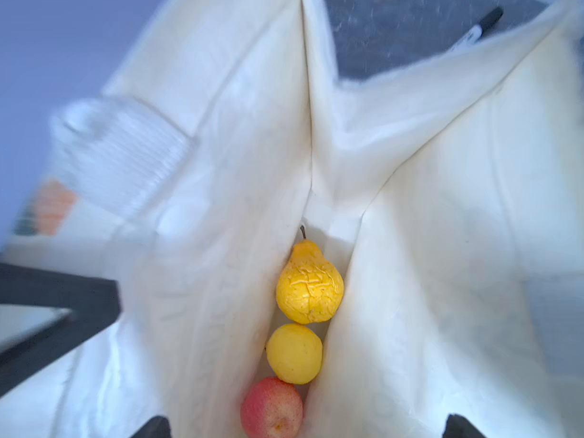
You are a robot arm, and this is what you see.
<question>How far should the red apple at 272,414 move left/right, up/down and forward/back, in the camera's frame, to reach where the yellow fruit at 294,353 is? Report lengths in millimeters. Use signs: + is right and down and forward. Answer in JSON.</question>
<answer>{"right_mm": 19, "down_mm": -49, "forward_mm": 15}</answer>
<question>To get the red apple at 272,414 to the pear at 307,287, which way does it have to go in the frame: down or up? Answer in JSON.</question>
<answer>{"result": "up"}</answer>
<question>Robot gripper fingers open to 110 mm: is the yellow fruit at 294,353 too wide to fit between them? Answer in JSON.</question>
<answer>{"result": false}</answer>
